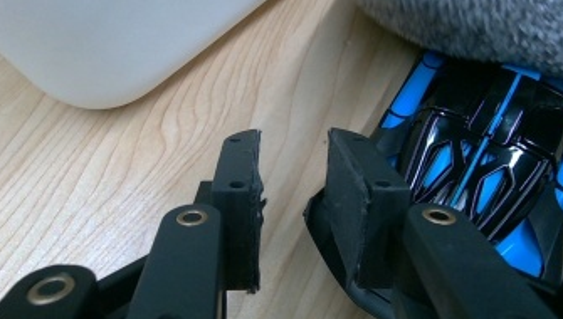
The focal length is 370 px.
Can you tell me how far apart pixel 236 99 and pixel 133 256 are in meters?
0.078

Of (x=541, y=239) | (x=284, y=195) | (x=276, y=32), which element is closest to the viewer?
(x=541, y=239)

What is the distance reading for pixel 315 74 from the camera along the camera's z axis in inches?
6.57

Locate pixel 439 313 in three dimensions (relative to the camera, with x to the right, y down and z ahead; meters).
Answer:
(0.026, 0.026, 0.061)

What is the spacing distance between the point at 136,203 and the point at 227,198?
3.05 inches

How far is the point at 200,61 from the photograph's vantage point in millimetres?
174

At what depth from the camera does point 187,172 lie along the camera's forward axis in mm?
147

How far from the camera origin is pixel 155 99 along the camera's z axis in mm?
165

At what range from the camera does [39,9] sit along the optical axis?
4.31 inches

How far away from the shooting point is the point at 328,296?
123 millimetres

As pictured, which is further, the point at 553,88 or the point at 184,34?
the point at 184,34

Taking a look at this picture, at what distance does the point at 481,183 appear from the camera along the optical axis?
0.115m

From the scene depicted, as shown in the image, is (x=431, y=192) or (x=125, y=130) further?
(x=125, y=130)

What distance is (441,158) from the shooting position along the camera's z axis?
12.1 cm

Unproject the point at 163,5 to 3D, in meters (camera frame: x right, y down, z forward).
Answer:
(-0.045, -0.058, 0.138)

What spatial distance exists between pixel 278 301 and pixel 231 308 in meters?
0.016

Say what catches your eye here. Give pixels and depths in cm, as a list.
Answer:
- toy car (501,160): 11.6 cm
- grey cloth (493,12): 12.4 cm

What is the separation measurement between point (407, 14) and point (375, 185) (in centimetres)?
8.8
